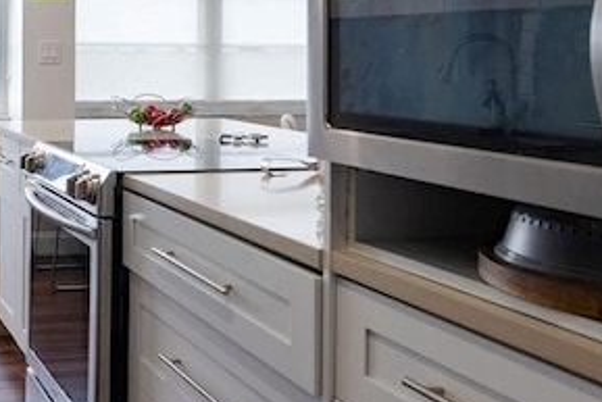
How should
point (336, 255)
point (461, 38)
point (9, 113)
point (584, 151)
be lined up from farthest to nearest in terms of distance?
point (9, 113) → point (336, 255) → point (461, 38) → point (584, 151)

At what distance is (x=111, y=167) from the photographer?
277 cm

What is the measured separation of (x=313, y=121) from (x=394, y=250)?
0.73 feet

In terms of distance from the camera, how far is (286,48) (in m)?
7.39

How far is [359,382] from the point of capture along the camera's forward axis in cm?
162

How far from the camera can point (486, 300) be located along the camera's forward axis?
132 centimetres

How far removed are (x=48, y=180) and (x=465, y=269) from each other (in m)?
1.91

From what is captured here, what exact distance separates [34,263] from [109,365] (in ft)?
2.63

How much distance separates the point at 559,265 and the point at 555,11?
11.0 inches

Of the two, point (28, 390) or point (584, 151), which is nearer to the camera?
point (584, 151)

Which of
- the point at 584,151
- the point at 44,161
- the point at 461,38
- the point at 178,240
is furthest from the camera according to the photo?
the point at 44,161

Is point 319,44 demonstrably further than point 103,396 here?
No

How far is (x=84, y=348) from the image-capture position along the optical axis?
2810 millimetres

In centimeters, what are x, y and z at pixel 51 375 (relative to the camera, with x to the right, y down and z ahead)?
(-69, 48, 317)

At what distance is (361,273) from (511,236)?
262mm

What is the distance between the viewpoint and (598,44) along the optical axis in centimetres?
102

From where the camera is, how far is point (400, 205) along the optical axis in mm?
1728

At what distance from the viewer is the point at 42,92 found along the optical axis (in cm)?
608

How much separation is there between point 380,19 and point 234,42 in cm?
581

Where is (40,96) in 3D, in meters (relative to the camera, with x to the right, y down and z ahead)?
(-1.38, -0.55, 6.08)

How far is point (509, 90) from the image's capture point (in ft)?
4.25

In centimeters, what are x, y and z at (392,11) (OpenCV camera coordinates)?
(12, -25, 152)
